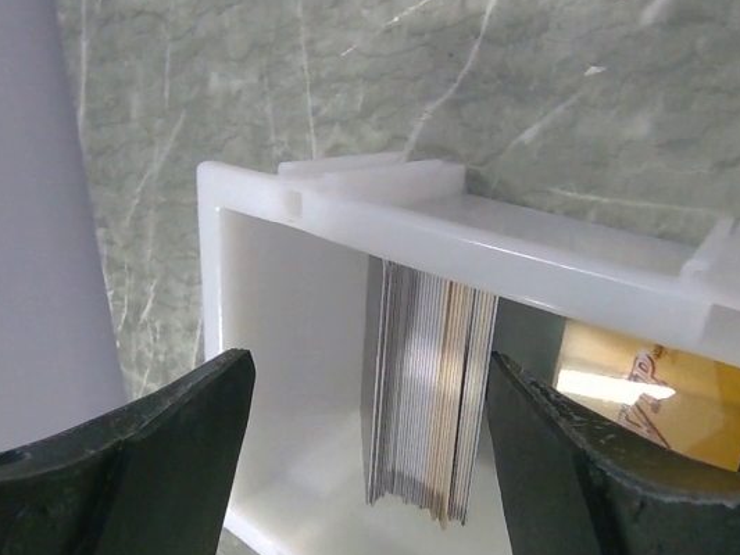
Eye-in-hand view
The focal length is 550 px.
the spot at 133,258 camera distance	13.0 in
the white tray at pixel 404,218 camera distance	4.3 in
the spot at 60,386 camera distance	14.6 in
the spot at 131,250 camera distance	13.0 in
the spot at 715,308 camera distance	3.0 in
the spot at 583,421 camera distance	3.6 in
